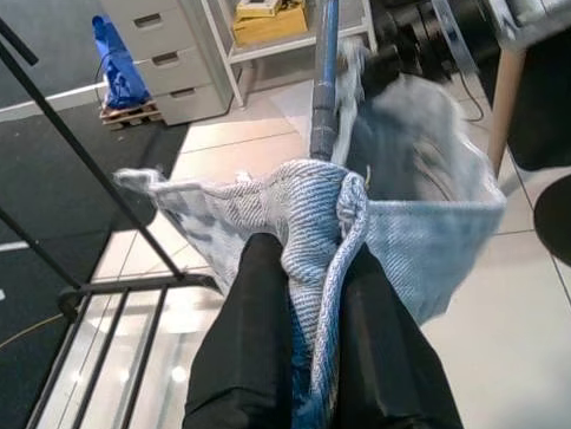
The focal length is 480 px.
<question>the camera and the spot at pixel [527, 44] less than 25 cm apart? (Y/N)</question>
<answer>N</answer>
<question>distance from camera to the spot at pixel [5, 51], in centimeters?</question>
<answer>79.4 cm</answer>
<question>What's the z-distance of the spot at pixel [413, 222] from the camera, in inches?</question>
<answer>5.0 in</answer>
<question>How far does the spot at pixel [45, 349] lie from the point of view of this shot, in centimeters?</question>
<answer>115.6 cm</answer>
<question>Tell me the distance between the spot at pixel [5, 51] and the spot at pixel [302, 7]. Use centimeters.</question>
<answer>98.6 cm</answer>
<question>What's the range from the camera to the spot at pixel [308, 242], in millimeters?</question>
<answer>81 mm</answer>
